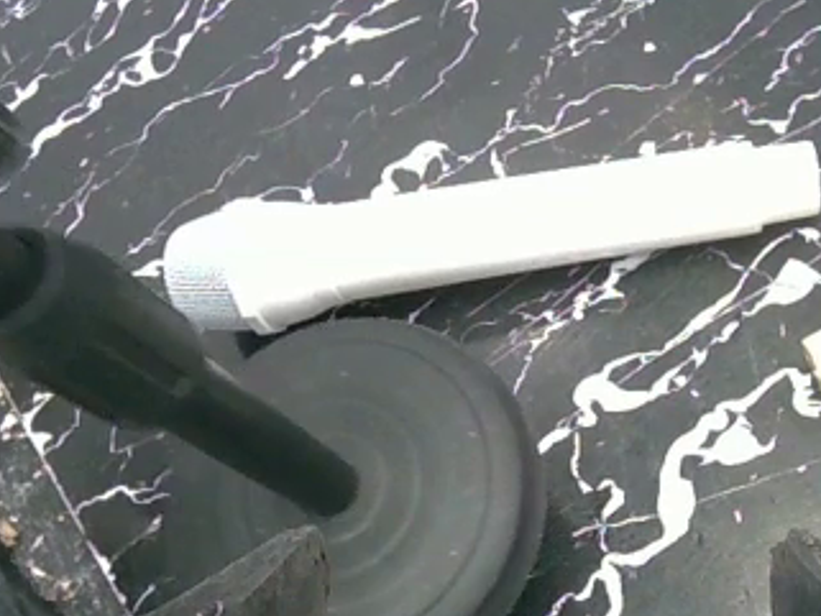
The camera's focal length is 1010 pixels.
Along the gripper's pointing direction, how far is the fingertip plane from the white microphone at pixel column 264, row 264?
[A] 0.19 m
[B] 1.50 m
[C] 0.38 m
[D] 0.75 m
A
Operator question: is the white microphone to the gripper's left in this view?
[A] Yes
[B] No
A
